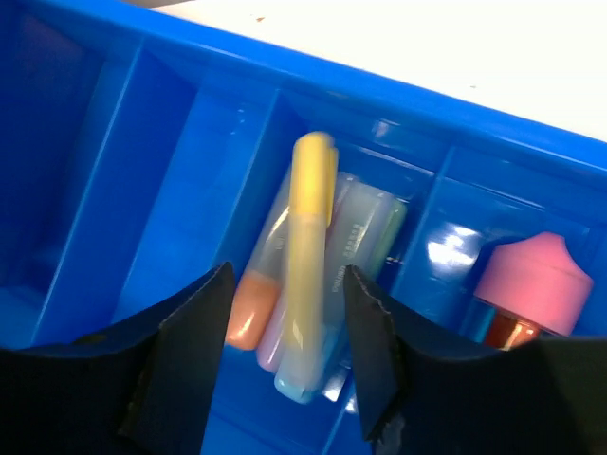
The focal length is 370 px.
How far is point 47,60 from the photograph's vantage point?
232 mm

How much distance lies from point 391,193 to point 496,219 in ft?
0.198

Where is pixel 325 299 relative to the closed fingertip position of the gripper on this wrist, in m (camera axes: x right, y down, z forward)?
(0.018, 0.018, 0.044)

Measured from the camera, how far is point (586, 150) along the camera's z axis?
0.128 meters

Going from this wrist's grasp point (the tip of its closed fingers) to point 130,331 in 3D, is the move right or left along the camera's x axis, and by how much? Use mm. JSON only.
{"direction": "left", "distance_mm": 32}

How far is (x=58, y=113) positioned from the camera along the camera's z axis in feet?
0.822

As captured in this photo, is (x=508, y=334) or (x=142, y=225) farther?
(x=142, y=225)

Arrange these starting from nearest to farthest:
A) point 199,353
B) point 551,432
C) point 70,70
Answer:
point 551,432
point 199,353
point 70,70

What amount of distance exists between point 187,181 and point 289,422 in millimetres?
166

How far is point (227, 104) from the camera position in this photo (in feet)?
0.790

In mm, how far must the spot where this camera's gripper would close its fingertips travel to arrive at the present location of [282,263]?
56

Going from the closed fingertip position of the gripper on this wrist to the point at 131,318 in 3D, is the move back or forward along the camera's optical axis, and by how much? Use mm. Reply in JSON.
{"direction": "back", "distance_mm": 57}

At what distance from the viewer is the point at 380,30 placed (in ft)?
0.734

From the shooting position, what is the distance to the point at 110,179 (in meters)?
0.209

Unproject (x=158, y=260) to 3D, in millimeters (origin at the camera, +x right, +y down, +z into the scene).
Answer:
(-98, 18, 251)

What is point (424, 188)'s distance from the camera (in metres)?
0.210

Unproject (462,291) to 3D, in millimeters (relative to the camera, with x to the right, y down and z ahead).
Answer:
(87, 32, 204)

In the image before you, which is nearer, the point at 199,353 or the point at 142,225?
the point at 199,353

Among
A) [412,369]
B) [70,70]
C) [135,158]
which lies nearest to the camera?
[412,369]

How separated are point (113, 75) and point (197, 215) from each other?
124 mm

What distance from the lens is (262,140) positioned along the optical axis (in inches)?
7.01

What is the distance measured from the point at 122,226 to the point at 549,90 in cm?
26.1

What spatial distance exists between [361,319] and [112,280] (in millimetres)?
189

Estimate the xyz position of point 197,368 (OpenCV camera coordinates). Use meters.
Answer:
(-0.032, 0.040, 0.110)

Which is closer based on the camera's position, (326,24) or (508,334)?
(508,334)

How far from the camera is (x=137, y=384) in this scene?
7.2 centimetres

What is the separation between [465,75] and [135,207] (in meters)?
0.215
